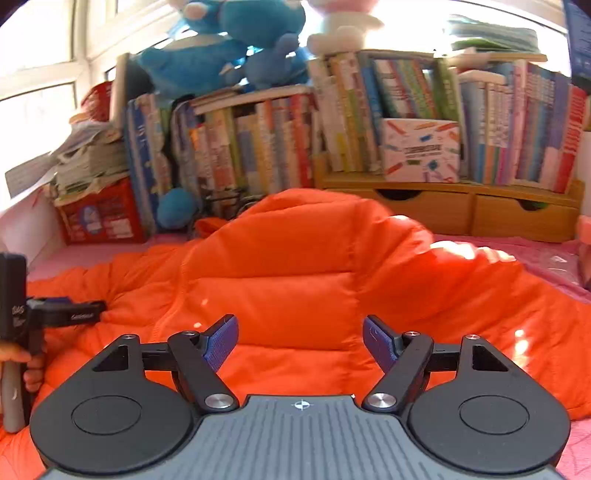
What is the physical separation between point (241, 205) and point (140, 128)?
9.86 inches

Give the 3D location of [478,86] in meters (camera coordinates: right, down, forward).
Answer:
(0.261, -0.247, 0.289)

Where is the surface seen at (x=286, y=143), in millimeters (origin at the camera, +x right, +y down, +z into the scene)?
(-24, -179, 419)

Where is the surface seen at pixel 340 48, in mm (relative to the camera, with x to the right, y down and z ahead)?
(61, -326, 346)

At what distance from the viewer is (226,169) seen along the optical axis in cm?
46.3

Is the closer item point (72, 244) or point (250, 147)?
point (250, 147)

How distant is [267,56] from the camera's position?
1.164 feet

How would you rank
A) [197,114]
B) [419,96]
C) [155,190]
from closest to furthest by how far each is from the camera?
[419,96]
[197,114]
[155,190]

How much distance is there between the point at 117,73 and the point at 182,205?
307 millimetres

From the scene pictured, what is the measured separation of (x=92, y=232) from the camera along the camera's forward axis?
548 mm

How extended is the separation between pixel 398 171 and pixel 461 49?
252 millimetres

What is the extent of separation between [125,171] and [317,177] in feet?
1.286

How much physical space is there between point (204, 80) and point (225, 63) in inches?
1.82

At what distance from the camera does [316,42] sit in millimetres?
356

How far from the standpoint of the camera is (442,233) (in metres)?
0.389

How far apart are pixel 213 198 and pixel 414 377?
482mm

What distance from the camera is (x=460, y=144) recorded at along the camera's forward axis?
0.354m

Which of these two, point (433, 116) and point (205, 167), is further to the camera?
point (205, 167)

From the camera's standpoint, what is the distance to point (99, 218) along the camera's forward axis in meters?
0.518

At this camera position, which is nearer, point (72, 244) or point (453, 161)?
point (453, 161)

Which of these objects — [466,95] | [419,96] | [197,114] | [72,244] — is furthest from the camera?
[72,244]

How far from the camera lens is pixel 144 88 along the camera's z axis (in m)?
0.410

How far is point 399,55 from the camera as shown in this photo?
1.095 feet
